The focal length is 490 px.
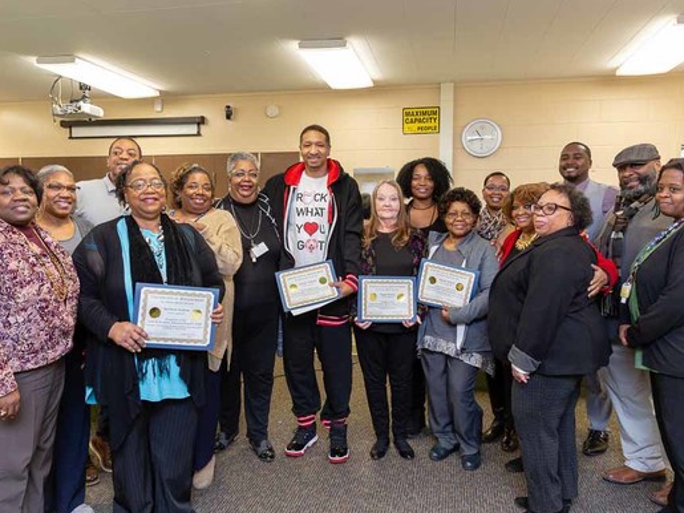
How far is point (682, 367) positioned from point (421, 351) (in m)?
1.21

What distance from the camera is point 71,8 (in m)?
3.75

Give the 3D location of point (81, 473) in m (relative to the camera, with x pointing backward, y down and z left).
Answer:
(-2.21, 0.96, 1.15)

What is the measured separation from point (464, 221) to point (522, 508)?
4.56 ft

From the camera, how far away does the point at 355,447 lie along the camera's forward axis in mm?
2922

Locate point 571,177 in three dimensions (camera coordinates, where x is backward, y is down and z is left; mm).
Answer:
(-3331, -541, -1573)

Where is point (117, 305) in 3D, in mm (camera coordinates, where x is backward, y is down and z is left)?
(-1846, 179, 830)

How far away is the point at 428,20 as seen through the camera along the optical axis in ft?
12.9

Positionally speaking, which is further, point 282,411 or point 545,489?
point 282,411

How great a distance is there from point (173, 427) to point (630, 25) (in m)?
4.47

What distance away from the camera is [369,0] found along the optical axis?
3565mm

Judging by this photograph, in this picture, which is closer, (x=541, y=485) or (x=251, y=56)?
(x=541, y=485)

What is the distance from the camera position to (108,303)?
1.86 m

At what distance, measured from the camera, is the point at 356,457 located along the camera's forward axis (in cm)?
279

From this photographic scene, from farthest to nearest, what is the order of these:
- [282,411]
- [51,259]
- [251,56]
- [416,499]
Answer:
[251,56] → [282,411] → [416,499] → [51,259]

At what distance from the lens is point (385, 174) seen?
6032 mm

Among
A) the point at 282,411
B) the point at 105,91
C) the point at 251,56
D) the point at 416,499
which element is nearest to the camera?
the point at 416,499

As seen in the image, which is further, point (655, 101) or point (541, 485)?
point (655, 101)

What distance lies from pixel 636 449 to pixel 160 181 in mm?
2601

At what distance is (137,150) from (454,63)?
3.43 m

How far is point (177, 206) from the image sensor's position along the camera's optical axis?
258cm

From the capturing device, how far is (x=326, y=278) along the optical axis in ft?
8.36

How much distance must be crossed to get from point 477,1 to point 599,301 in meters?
2.45
